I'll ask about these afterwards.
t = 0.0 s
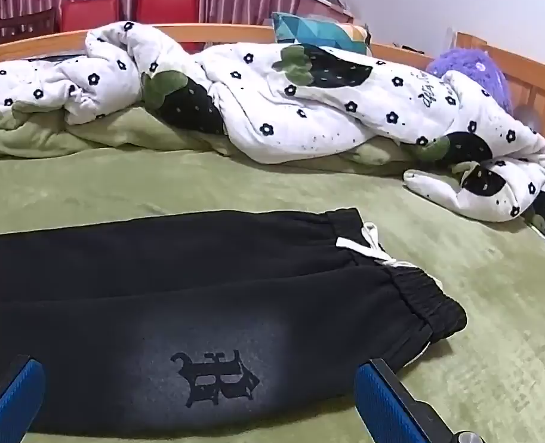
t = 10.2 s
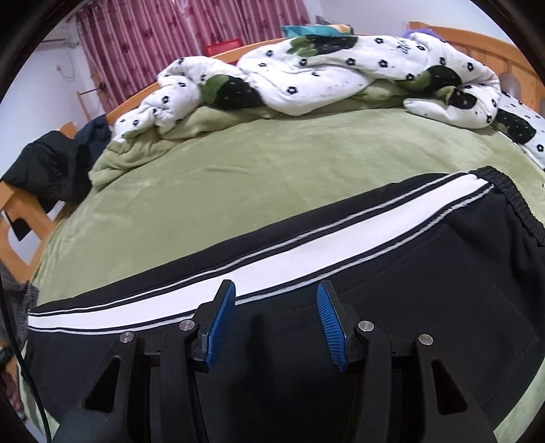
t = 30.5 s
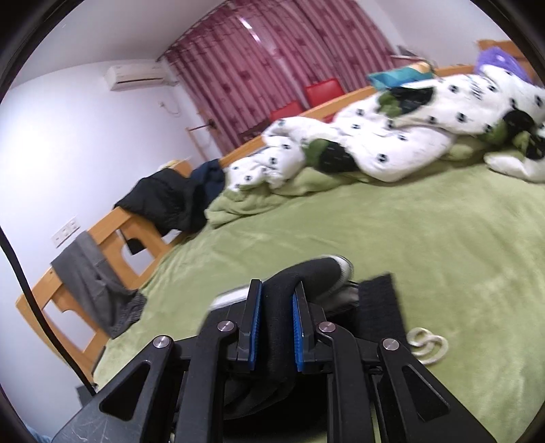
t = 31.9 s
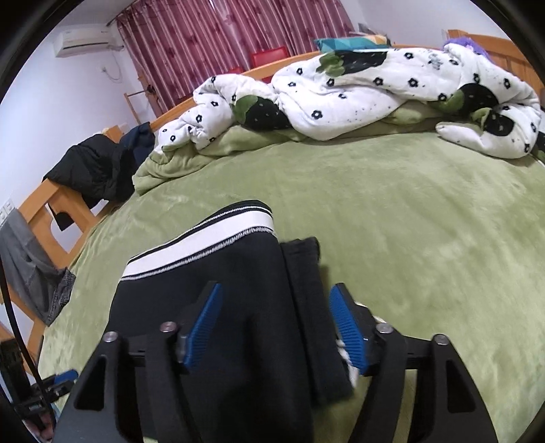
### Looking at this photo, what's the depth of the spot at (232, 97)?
53.5 cm

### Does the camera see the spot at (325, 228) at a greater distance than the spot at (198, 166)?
no

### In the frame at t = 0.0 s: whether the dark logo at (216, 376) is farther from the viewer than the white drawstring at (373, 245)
no

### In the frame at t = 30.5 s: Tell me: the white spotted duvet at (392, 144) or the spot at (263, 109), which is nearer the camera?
the white spotted duvet at (392, 144)

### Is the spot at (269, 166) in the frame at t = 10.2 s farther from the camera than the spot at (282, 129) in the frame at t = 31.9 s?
no

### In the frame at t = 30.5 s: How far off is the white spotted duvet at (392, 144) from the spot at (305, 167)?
31.4 cm

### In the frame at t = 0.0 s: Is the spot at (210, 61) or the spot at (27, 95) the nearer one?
the spot at (27, 95)

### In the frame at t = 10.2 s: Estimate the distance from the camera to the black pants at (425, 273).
13.3 cm

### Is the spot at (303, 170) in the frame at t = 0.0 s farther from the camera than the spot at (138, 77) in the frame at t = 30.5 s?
no

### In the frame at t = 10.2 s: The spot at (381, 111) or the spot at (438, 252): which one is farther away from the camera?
the spot at (381, 111)

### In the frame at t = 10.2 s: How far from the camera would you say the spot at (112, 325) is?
17.8 cm

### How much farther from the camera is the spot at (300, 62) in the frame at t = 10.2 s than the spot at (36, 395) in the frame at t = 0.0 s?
34.8 cm

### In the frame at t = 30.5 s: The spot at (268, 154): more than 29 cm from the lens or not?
yes

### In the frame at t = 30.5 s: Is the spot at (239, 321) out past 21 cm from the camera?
no

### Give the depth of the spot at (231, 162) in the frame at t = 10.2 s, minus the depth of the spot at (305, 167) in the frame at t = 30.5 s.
-32.0 cm

